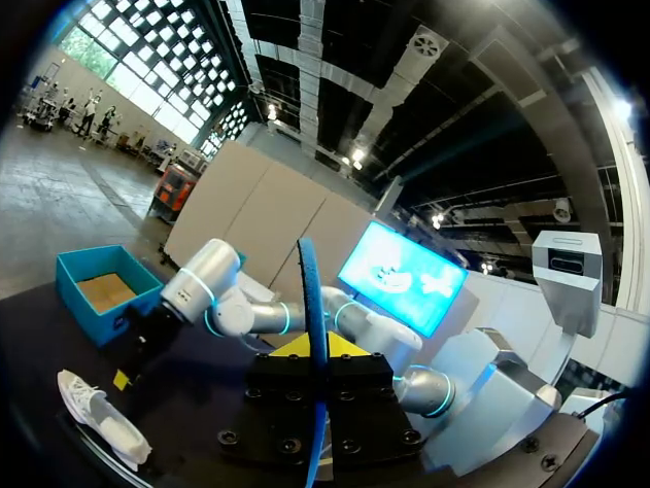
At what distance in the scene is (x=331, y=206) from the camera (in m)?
2.225

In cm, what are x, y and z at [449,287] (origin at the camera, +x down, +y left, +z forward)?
(35.4, -102.8, 156.1)

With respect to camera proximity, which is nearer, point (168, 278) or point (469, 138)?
point (168, 278)

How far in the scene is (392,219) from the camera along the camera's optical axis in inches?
286.39

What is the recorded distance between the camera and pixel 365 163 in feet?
22.248

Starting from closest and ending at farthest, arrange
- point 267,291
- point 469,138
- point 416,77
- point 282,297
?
point 267,291
point 282,297
point 416,77
point 469,138

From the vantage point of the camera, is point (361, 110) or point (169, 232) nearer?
point (169, 232)

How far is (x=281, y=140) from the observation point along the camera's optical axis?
7.352 metres

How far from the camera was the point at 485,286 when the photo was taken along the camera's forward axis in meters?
2.402

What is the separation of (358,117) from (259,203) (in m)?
4.324

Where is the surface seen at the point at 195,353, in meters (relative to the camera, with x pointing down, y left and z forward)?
(0.410, 0.488, 0.637)

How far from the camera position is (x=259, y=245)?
2.253 m

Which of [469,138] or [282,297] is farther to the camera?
[469,138]

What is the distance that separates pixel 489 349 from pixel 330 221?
6.393 feet

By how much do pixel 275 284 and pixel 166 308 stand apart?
76.49 inches

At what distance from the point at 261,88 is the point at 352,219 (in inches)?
254.07

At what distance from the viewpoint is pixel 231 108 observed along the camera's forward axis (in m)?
6.750

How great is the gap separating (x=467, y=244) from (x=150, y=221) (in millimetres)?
8540

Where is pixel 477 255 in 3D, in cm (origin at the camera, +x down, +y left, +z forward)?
(38.4, -540.1, 634.6)

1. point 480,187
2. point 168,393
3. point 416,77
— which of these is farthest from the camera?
point 480,187

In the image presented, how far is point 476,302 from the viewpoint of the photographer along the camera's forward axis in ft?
7.367

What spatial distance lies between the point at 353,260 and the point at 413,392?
171.6 centimetres

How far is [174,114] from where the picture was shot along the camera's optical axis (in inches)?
206.48
